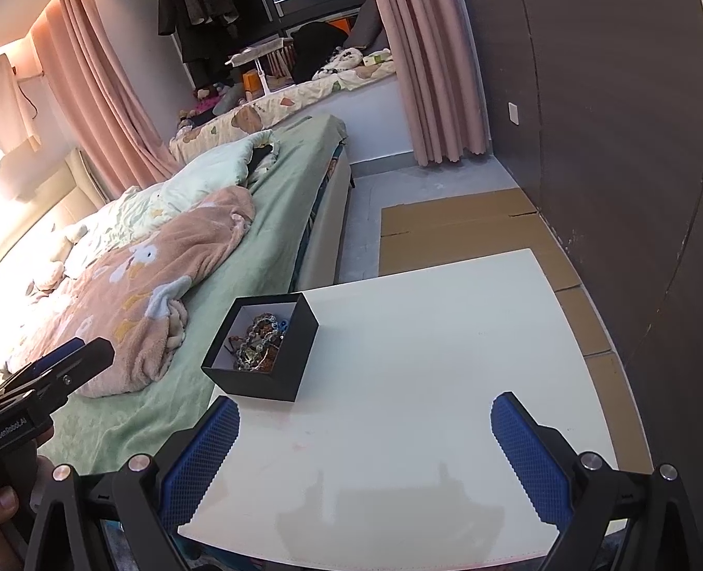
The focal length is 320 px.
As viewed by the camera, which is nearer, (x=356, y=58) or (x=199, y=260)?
(x=199, y=260)

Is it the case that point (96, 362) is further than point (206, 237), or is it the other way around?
point (206, 237)

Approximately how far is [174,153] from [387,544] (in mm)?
2321

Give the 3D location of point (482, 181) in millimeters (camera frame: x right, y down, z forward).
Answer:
(657, -534, 1462)

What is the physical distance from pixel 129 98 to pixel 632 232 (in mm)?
2565

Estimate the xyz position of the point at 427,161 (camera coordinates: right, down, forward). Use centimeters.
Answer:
(41.6, -69.3, 164.5)

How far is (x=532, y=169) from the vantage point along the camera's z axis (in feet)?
3.665

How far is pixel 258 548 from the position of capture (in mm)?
220

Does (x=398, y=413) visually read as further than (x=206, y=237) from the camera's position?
No

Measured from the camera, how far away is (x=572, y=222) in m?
0.859

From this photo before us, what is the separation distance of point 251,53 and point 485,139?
4.768ft

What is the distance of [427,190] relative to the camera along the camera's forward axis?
1.544m

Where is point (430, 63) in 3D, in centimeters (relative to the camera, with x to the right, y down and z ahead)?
(37.5, -110.2, 126.3)

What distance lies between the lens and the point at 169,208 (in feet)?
3.061

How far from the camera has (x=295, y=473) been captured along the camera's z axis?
278mm

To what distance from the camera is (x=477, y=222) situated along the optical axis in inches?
48.38

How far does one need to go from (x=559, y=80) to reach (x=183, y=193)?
4.073 ft

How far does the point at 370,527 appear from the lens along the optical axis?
0.218 metres

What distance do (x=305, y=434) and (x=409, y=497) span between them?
130 millimetres

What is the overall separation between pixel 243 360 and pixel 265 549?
0.755 ft

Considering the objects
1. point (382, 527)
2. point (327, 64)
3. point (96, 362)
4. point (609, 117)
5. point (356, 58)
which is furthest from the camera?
point (327, 64)

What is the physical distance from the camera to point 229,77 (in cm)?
211.3

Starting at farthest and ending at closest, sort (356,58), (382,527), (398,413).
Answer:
(356,58) > (398,413) > (382,527)
